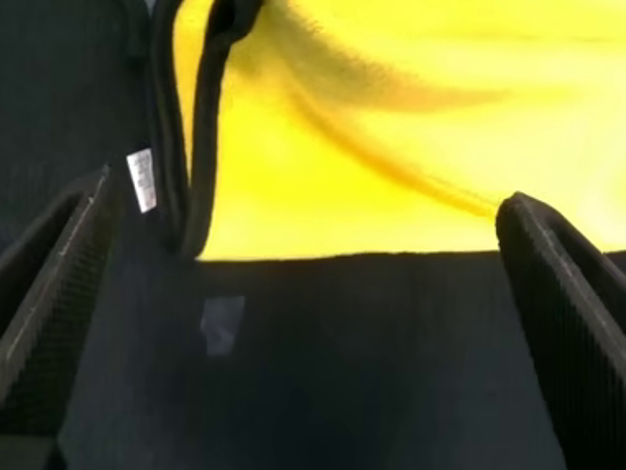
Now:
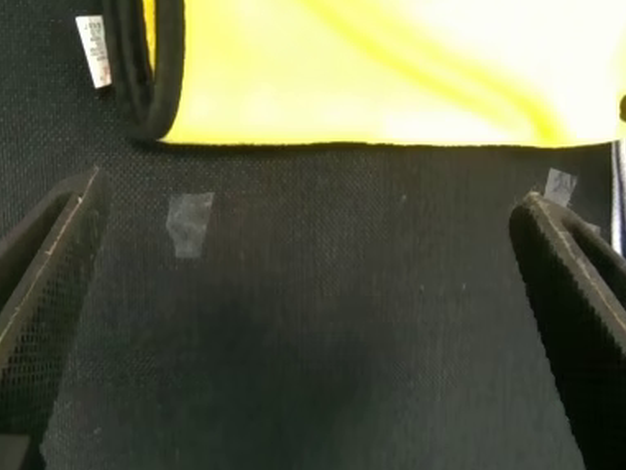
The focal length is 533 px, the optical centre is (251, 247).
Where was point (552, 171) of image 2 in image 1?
hidden
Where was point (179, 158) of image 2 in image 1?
[215, 276]
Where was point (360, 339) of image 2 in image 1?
[383, 435]
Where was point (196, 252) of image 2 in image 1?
[227, 350]
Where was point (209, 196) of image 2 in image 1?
[240, 303]
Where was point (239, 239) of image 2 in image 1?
[266, 341]
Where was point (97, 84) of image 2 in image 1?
[143, 209]
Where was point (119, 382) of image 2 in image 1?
[153, 468]
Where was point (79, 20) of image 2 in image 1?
[130, 158]
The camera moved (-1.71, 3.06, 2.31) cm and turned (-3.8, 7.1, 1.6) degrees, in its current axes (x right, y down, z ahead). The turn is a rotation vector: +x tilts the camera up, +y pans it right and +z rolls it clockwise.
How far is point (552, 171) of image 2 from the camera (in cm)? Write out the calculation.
In image 1: hidden, so can't triangulate
Depth by eye: about 28.9 cm
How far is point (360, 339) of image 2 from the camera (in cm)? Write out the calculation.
In image 1: (383, 435)
Lens distortion: small
Without the rotation = (383, 435) rotated by (3.8, -7.1, -1.6) degrees = (317, 390)
Parallax in y = 390 - 339 = 51 px
Pixels from centre = 390 - 247 = 143 px
Depth = (focal length * move down - pixels from centre * move ahead) / parallax = (533 * 3.06 - 143 * 2.31) / 51 = (1630.98 - 330.33) / 51 = 1300.65 / 51 = 25.5 cm
